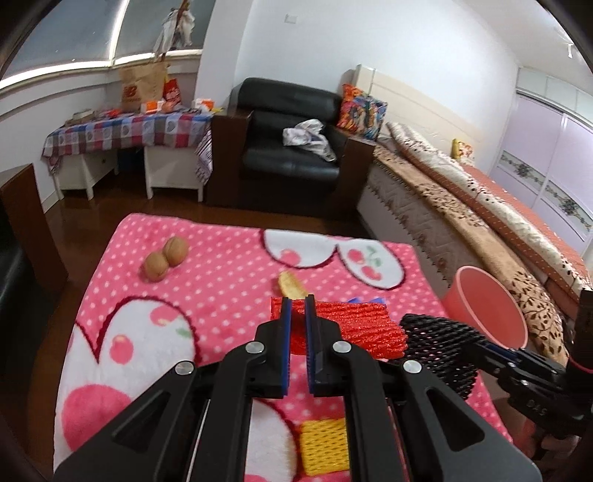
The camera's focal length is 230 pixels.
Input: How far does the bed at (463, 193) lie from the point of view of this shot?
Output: 85.8cm
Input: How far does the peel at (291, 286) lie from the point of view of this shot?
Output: 28.2cm
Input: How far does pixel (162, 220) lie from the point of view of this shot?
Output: 30.6cm
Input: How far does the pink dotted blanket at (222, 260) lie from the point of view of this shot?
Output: 29.8cm
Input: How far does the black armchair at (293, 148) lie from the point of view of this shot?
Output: 125.7cm
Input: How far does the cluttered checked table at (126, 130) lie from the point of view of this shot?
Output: 87.1cm
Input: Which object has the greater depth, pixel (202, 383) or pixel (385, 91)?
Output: pixel (385, 91)
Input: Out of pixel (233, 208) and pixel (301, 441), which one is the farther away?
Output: pixel (233, 208)
